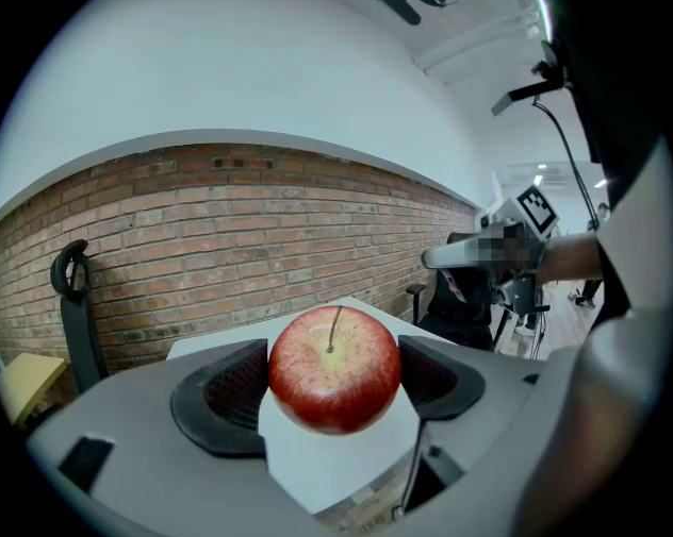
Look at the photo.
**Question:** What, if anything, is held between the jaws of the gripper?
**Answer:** A red apple

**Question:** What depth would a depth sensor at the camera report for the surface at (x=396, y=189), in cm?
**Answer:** 93.7 cm

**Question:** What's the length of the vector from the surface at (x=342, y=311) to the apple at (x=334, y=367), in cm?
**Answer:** 3.0 cm

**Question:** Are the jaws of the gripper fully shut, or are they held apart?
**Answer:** The jaws are held apart by the object between them.

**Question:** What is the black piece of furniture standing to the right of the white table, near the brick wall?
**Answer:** A black chair

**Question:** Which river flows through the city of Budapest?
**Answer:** The Danube

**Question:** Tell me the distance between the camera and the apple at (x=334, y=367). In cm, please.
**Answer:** 6.1 cm

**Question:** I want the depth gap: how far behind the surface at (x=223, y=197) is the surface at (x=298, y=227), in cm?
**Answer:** 17.0 cm

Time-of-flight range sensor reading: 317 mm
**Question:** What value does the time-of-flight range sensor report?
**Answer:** The time-of-flight range sensor reports 317 mm.

